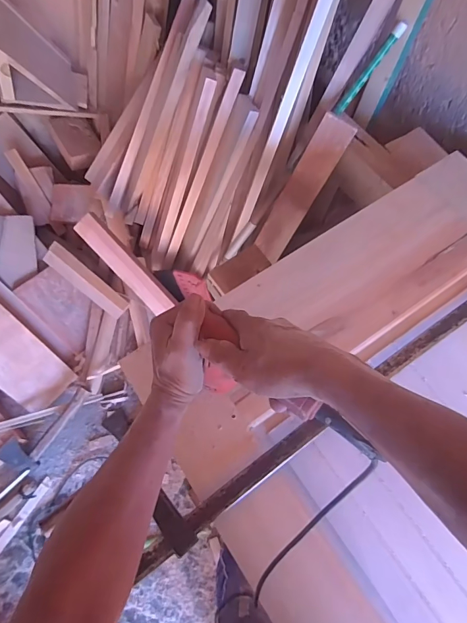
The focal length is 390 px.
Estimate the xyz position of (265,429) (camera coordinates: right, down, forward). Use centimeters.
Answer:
(4.9, 18.1, 59.4)

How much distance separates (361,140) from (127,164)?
69.8cm

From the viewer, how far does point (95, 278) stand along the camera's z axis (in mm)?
1303

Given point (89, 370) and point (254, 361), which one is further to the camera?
point (89, 370)

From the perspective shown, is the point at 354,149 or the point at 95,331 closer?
the point at 354,149

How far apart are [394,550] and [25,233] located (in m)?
1.287

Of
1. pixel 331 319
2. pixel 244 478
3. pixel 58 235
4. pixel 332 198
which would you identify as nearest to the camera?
pixel 244 478

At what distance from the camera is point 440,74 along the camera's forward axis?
891mm

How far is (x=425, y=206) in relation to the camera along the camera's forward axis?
0.735 m

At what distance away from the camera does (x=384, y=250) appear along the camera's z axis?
693 mm

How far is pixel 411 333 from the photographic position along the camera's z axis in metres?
0.643

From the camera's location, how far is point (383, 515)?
1.781 ft

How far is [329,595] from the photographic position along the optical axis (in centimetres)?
50.7

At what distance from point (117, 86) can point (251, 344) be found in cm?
127.6

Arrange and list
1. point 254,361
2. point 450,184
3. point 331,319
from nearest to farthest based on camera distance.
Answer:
point 254,361
point 331,319
point 450,184

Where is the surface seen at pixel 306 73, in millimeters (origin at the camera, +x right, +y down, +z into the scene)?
(154, -499, 830)

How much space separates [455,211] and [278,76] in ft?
1.602

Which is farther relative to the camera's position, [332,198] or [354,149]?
[332,198]

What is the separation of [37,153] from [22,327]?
1.947 ft

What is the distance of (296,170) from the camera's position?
916 mm

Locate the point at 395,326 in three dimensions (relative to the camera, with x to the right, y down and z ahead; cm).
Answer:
(27.1, 2.6, 64.7)

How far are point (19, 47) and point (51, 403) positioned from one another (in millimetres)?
1066

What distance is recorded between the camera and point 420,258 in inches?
27.43
